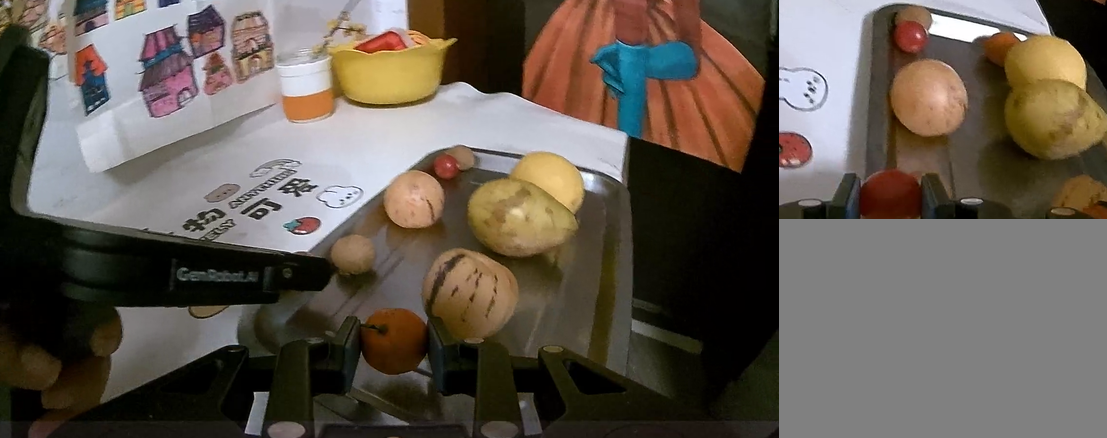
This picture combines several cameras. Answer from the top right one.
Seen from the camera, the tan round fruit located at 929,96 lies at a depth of 0.240 meters.
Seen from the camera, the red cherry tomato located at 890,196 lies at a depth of 0.151 meters.
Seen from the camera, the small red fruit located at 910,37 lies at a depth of 0.318 meters.
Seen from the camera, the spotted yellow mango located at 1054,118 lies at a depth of 0.233 meters.
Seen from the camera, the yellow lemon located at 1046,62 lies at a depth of 0.275 meters.
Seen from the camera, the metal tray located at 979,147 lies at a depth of 0.260 meters.
